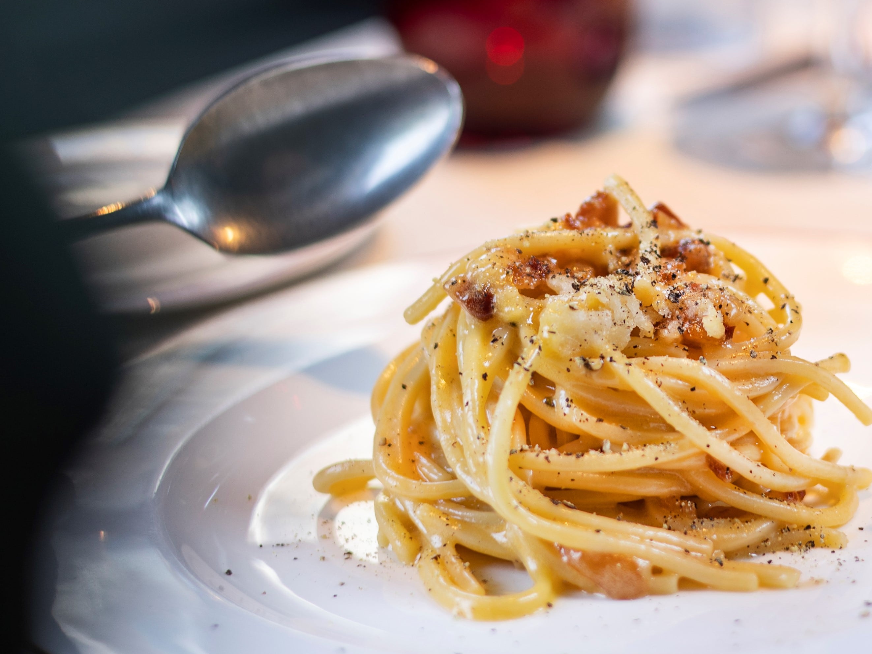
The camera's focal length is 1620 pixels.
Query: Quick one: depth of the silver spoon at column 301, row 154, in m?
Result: 0.419 meters, roughly.
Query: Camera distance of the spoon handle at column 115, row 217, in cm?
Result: Its depth is about 37.7 centimeters.
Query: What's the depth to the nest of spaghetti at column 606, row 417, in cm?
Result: I'd say 35.2 centimeters.
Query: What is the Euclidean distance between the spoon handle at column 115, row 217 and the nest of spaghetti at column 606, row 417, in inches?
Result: Estimated: 4.9 inches.
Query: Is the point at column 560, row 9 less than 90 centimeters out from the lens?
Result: yes
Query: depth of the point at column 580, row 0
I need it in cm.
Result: 51.3 centimeters or so.
